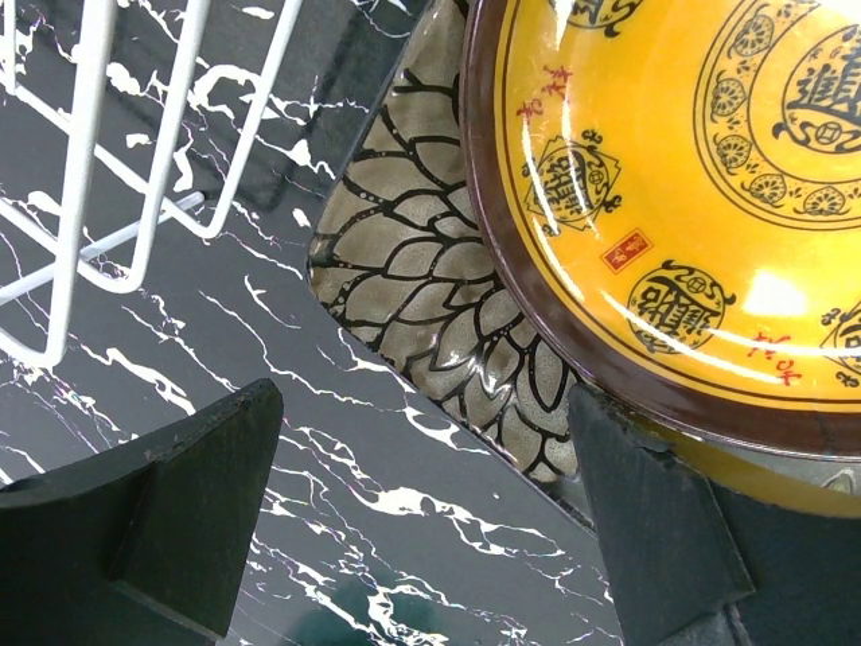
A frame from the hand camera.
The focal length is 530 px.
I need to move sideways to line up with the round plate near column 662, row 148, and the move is 52 mm right.
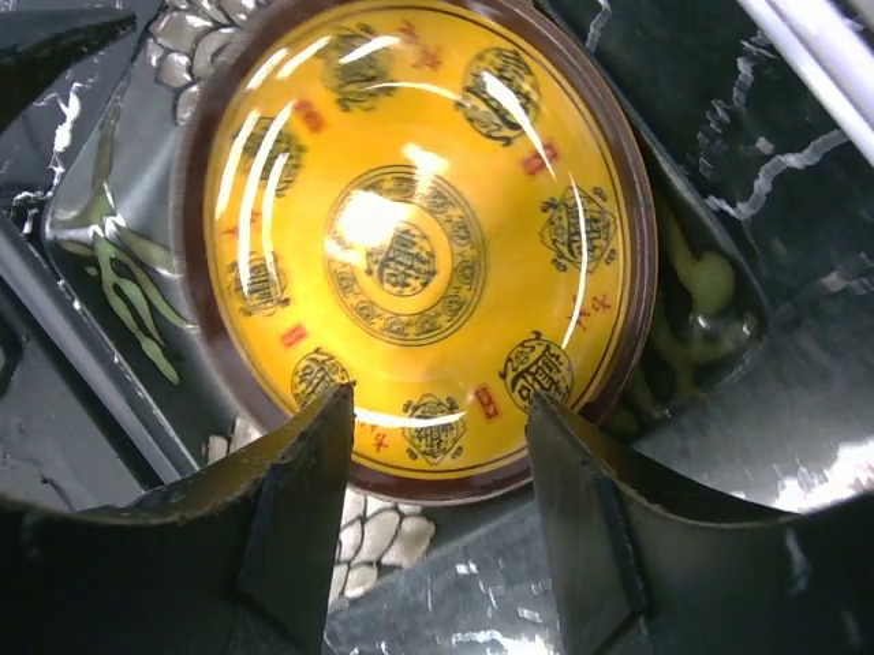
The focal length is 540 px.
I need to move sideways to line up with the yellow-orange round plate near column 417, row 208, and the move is 6 mm left.
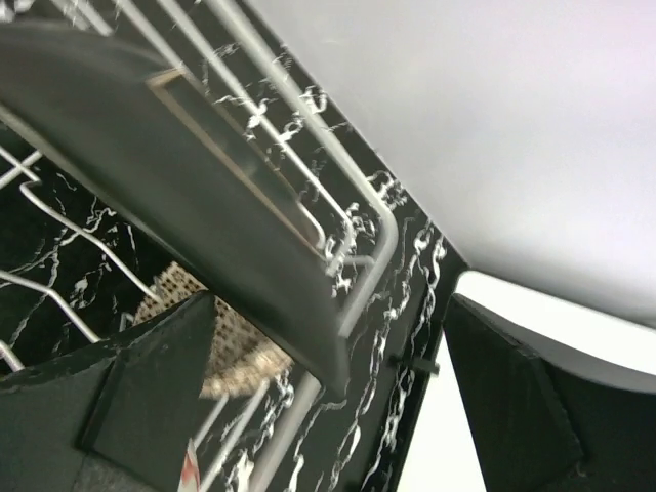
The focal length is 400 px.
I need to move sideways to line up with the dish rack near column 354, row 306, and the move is 25 mm right.
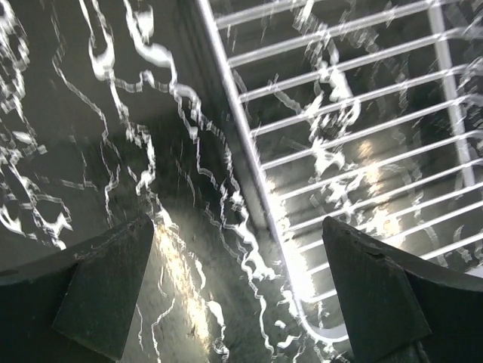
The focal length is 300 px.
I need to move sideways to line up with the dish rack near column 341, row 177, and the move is 95 mm right.
